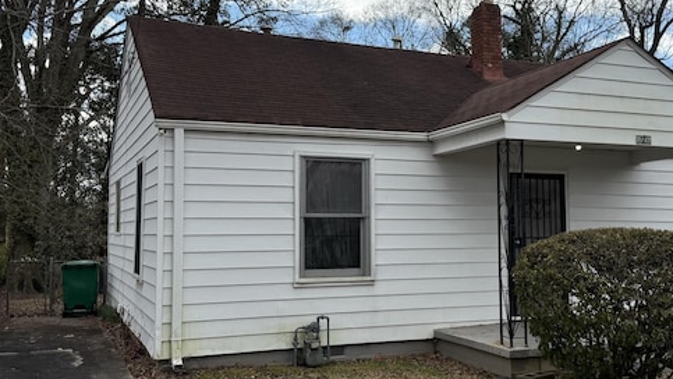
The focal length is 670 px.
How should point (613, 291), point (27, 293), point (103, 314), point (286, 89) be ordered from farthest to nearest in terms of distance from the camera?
point (27, 293)
point (103, 314)
point (286, 89)
point (613, 291)

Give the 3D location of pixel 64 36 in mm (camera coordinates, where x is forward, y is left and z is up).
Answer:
(18695, 7422, 4183)

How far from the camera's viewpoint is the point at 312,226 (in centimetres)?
801

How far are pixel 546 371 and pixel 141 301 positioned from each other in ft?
16.4

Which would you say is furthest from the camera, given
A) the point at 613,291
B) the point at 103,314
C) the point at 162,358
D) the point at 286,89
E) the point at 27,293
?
the point at 27,293

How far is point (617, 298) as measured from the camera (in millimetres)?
5310

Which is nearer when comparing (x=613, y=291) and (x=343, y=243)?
(x=613, y=291)

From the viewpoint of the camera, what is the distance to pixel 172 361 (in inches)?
284

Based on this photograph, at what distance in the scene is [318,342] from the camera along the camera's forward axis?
7711mm

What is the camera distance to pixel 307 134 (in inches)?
312

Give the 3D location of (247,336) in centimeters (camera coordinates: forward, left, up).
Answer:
(759, 99, -164)

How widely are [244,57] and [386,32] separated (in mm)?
23322

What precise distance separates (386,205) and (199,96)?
2575 millimetres

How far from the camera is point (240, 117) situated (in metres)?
7.64

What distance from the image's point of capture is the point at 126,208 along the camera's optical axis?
11.0m

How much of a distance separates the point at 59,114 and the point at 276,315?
1300 cm

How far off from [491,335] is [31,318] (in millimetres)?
8675

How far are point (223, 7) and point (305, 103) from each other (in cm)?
1531

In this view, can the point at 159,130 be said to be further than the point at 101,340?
No

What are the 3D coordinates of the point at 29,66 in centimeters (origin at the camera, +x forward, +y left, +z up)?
(1920, 857, 346)

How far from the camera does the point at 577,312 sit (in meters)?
5.46

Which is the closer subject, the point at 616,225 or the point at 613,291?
the point at 613,291

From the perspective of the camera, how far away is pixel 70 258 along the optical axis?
17300 mm
